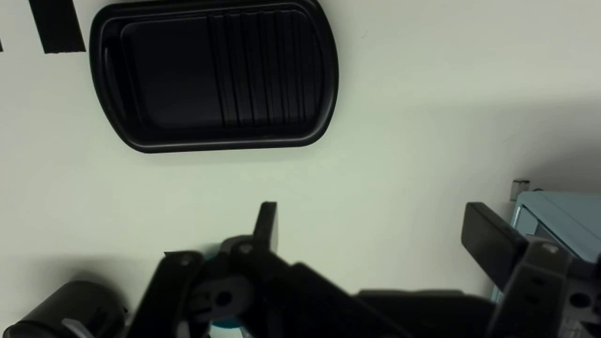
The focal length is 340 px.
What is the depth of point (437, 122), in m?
0.38
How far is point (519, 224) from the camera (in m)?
0.38
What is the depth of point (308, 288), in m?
0.09
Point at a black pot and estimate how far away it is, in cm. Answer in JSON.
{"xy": [82, 302], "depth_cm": 45.5}
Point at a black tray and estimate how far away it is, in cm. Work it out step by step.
Location: (211, 75)
Endpoints: (92, 79), (338, 68)
Span in pixels = sqrt((338 - 92)**2 + (79 - 68)**2) = 246 px
Physical span ~ 25.8 cm
Depth = focal length * physical span / span in pixels = 340 * 25.8 / 246 = 35.7 cm
